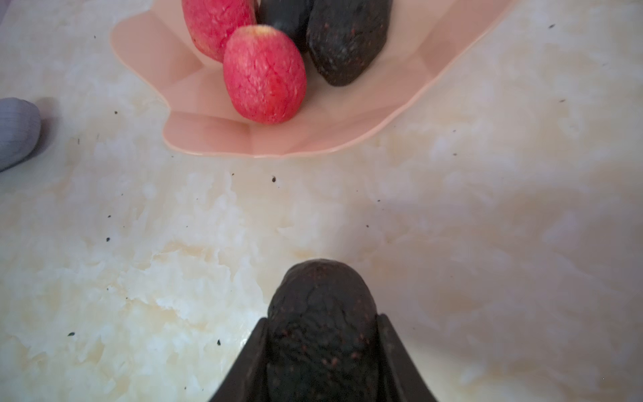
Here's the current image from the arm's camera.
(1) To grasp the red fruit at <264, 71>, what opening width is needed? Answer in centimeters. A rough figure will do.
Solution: approx. 5 cm
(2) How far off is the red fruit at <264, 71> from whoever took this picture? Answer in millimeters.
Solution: approx. 129 mm
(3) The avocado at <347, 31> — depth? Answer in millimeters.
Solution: approx. 135 mm
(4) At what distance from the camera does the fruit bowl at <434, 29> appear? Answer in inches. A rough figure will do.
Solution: approx. 5 in
